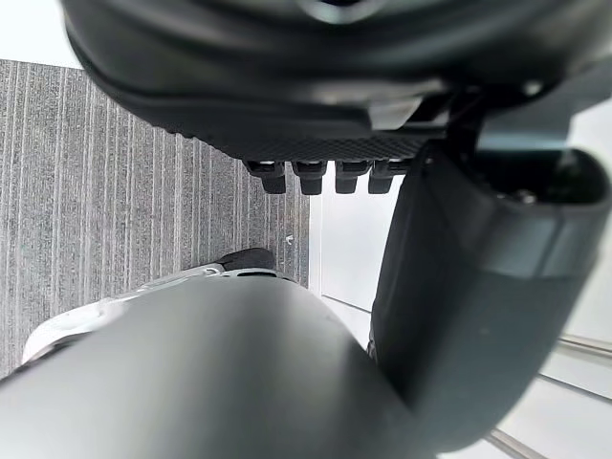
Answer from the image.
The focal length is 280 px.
farther from camera: the spot at pixel (456, 391) or the spot at pixel (25, 37)?
(A) the spot at pixel (456, 391) (B) the spot at pixel (25, 37)
(B) the spot at pixel (25, 37)
Tell me how far it is between the spot at pixel (18, 173) and the spot at pixel (403, 290).
(A) 71.2 cm (B) 33.0 cm
(A) 71.2 cm
Give me the range from the camera to the spot at pixel (18, 173).
(A) 49.1 cm (B) 78.5 cm (C) 125.6 cm (D) 200.9 cm
(A) 49.1 cm
Could you tell me how far apart the spot at pixel (25, 37) and the spot at pixel (456, 391) really are?
(A) 176.2 cm (B) 387.0 cm (C) 80.2 cm
(C) 80.2 cm
The spot at pixel (297, 63) further away than the spot at pixel (185, 239)?
(A) Yes (B) No
(B) No
How far is the spot at pixel (323, 74) to the spot at pixel (297, 63)? Measure in cm.
0.5 cm
